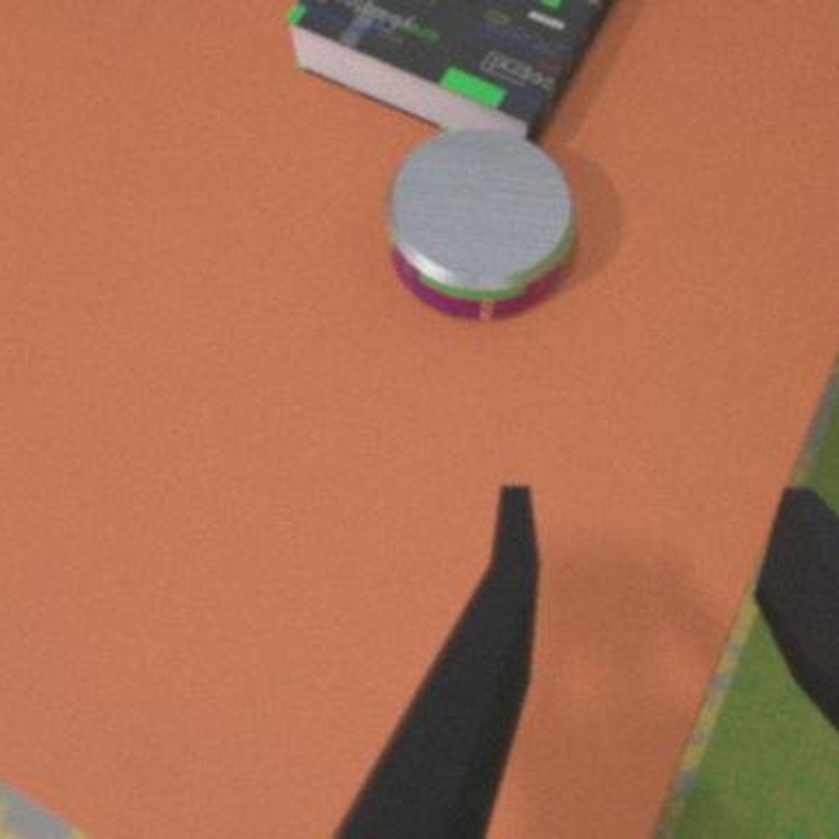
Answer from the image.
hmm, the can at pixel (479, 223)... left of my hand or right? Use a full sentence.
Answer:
To grasp the can at pixel (479, 223), the jaws have to slide left.
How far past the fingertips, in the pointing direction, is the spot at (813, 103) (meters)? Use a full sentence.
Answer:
Along where the gripper points, the separation between its tips and the spot at (813, 103) is 0.329m.
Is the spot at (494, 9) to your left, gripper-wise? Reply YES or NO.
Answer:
YES
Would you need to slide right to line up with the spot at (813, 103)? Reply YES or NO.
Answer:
YES
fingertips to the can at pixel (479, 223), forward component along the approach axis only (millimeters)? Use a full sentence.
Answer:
Measured along the approach axis, the fingertips are short of the can at pixel (479, 223) by 218mm.
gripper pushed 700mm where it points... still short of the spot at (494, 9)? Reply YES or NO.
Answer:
NO
